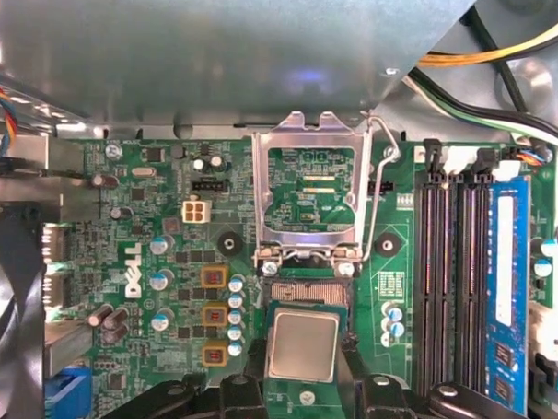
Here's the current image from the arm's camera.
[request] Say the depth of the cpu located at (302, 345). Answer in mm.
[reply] Approx. 164 millimetres
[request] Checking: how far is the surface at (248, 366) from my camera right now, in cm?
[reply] Approx. 12.1 centimetres
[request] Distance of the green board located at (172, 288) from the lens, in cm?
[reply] Approx. 17.5 centimetres
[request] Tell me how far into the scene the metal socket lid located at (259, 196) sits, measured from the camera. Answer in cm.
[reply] Approx. 15.4 centimetres
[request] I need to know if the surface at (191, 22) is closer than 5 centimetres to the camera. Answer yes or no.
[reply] No
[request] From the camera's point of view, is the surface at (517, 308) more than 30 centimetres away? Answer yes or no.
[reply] No
